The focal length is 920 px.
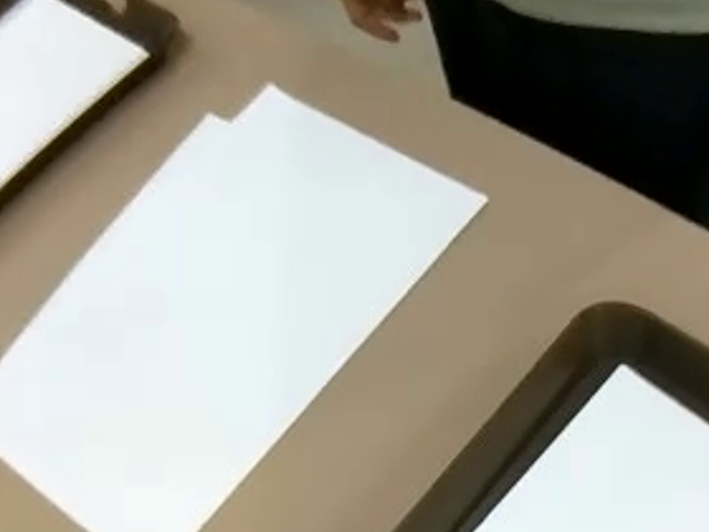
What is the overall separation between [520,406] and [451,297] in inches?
3.86

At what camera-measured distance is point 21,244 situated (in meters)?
0.68

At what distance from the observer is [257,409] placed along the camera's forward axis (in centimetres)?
54.6

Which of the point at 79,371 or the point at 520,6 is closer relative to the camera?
the point at 79,371

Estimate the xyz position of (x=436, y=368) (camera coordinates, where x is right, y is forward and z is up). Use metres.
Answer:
(0.048, 0.533, -0.060)

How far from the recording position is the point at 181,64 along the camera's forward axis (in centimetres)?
74.2

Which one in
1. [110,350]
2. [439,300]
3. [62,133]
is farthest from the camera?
[62,133]

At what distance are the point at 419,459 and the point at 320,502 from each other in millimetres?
61

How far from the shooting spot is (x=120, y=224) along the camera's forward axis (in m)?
0.66

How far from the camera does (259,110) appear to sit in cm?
68.7

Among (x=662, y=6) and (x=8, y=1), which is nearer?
(x=662, y=6)

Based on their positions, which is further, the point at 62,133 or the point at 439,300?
the point at 62,133

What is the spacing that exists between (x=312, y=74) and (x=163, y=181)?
0.14 metres

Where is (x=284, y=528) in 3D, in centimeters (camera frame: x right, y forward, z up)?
(-4.0, 50.0, -14.7)

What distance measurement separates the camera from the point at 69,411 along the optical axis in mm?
579

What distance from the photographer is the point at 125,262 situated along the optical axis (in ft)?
2.09

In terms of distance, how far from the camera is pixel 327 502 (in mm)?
502

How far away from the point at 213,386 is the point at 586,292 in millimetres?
236

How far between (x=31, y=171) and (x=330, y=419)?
33.8cm

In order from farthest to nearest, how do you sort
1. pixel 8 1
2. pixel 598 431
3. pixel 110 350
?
pixel 8 1, pixel 110 350, pixel 598 431

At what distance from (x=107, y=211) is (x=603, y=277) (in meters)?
0.36

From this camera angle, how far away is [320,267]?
0.59 metres

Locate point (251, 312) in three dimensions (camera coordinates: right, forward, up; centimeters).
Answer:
(-6.6, 58.6, -3.0)
